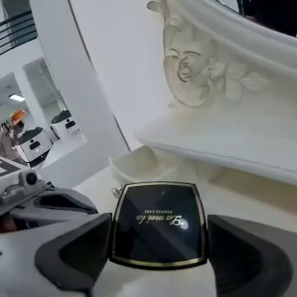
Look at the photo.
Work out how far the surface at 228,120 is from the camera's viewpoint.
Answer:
21.1 centimetres
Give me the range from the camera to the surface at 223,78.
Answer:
19.9 centimetres
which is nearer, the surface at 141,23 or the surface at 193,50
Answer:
the surface at 193,50
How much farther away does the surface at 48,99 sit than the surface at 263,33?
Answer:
251.1 centimetres
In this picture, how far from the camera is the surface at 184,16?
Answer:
17.5 centimetres
